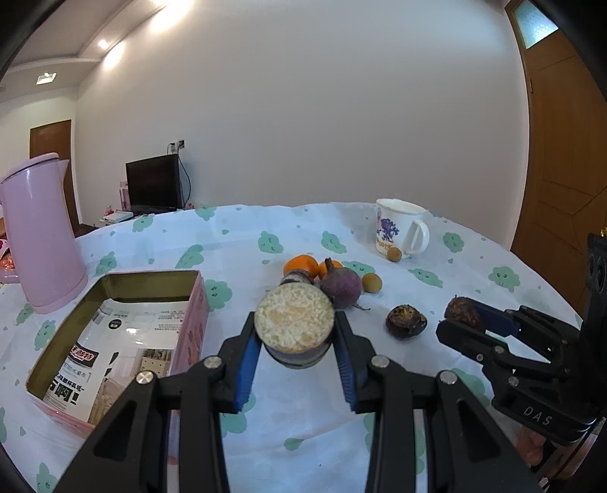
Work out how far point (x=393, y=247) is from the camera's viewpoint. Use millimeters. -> 398 mm.
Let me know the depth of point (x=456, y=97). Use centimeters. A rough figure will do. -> 85 cm.
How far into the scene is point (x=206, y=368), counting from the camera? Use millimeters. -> 72 mm.
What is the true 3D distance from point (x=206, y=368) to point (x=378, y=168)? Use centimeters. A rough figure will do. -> 136 cm.
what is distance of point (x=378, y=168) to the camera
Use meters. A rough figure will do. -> 1.21 m.
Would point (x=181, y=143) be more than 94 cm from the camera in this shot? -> Yes.
